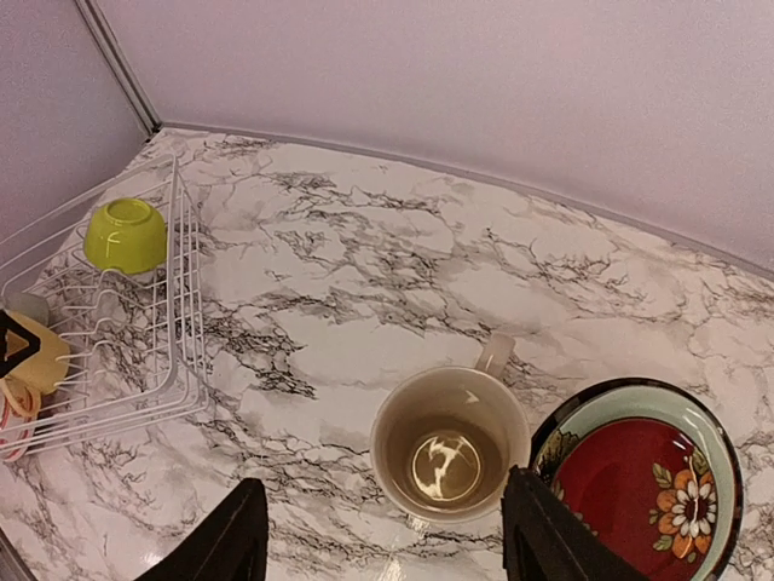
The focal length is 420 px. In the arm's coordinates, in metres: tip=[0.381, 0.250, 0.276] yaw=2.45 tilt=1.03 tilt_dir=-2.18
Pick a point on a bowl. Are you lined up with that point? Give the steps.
Bowl: at (125, 241)
Where the gripper would land if lowered straight down: (411, 513)
Gap right in the picture ≈ -0.310 m
Gap up in the picture ≈ 0.261 m
Picture right, in the arm's axes = (cos(yaw), sin(yaw)) = (cos(2.45), sin(2.45)) = (-0.770, 0.638)
Picture up, in the arm's axes = (-sin(yaw), cos(yaw)) = (-0.638, -0.770)
Move = gap right * picture right + gap up * picture up = -0.310 * (-0.770, 0.638) + 0.261 * (-0.638, -0.770) = (0.072, -0.399) m
New position = tip + move = (0.381, 0.250) + (0.072, -0.399) = (0.453, -0.149) m
Distance to move = sqrt(0.072^2 + (-0.399)^2) = 0.405 m
Lined up (within 0.02 m)? 0.405 >= 0.02, so no
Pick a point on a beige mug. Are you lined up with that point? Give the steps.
Beige mug: at (450, 432)
Where the gripper would land if lowered straight down: (411, 513)
Gap right in the picture ≈ 0.028 m
Gap up in the picture ≈ 0.073 m
Picture right, in the arm's axes = (cos(yaw), sin(yaw)) = (cos(2.45), sin(2.45)) = (-0.770, 0.638)
Picture up, in the arm's axes = (-sin(yaw), cos(yaw)) = (-0.638, -0.770)
Move = gap right * picture right + gap up * picture up = 0.028 * (-0.770, 0.638) + 0.073 * (-0.638, -0.770) = (-0.068, -0.038) m
New position = tip + move = (0.381, 0.250) + (-0.068, -0.038) = (0.313, 0.212) m
Distance to move = sqrt((-0.068)^2 + (-0.038)^2) = 0.078 m
Lined up (within 0.02 m)? 0.078 >= 0.02, so no
